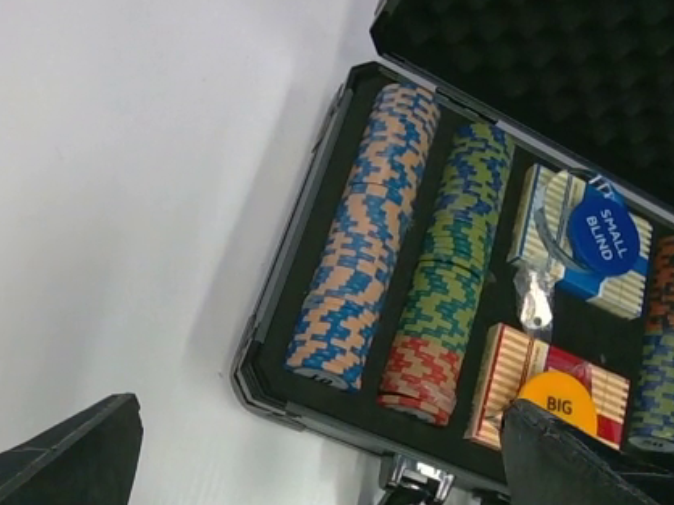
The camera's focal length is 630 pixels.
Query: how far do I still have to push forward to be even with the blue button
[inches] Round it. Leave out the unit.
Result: 8
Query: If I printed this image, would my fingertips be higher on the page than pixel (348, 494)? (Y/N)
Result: Y
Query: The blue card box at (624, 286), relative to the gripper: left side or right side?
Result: right
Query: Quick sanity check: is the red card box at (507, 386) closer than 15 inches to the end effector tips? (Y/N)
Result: Y
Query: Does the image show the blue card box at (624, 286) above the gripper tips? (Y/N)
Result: Y
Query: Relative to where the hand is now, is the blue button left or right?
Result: right
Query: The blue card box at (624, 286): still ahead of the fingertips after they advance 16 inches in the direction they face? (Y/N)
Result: N
